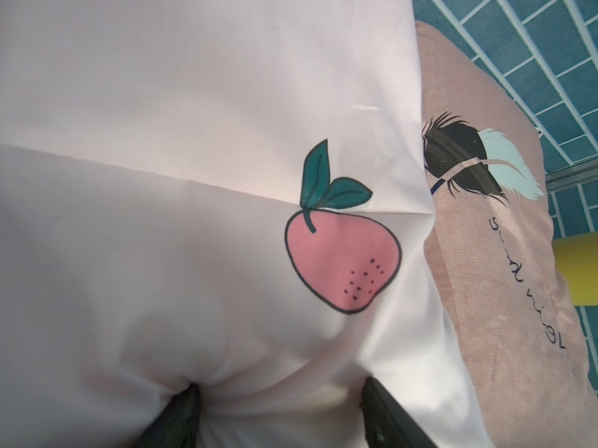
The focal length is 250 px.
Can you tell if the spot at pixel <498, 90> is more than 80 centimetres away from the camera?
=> no
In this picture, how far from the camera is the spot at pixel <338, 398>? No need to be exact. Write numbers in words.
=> ten centimetres
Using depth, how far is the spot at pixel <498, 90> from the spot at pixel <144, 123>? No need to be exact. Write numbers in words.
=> forty-six centimetres
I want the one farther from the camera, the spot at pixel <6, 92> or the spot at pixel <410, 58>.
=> the spot at pixel <410, 58>
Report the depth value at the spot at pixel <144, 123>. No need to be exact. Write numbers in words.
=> nine centimetres
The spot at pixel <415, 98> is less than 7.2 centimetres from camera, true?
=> no
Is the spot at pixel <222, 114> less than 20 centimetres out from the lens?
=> yes
